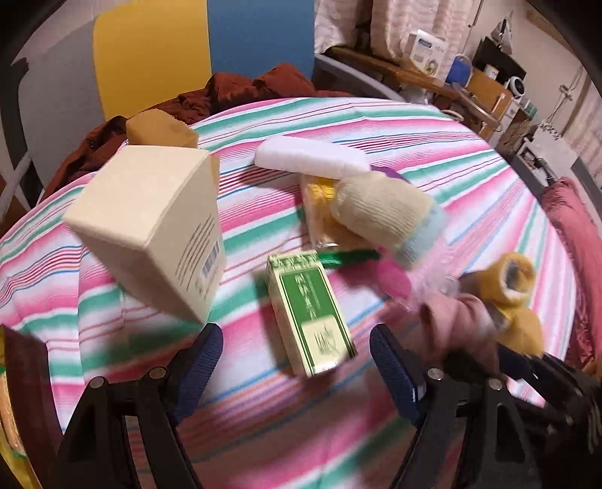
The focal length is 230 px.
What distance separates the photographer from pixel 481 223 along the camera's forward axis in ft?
0.741

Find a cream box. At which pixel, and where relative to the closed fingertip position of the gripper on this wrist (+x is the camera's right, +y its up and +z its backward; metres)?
[151, 226], offset (-0.043, 0.046, 0.071)

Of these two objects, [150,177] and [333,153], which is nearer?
[150,177]

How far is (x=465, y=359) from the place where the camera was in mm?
108

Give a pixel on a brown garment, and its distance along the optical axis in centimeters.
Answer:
(245, 90), 31.9 centimeters

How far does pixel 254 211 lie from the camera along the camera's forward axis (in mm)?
189

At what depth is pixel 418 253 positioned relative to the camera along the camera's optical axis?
0.394ft

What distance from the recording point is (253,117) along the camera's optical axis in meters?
0.258

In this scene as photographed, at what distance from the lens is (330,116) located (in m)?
0.282

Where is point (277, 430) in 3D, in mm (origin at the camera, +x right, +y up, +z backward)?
(-11, -99, -110)

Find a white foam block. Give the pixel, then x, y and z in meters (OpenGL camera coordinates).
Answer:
[312,158], at (0.014, 0.085, -0.175)

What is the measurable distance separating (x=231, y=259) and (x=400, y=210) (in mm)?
119

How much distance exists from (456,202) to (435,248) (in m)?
0.146

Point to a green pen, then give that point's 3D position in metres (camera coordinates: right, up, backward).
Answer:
(350, 258), at (0.040, 0.003, -0.168)

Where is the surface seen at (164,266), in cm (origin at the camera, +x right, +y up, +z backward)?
(-4.6, -0.1, -7.1)

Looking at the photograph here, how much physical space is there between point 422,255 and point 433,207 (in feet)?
0.102

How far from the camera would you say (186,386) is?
0.069 m

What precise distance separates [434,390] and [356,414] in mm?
77

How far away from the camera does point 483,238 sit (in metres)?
0.213

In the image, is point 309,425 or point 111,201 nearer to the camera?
point 111,201

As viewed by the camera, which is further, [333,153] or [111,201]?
[333,153]
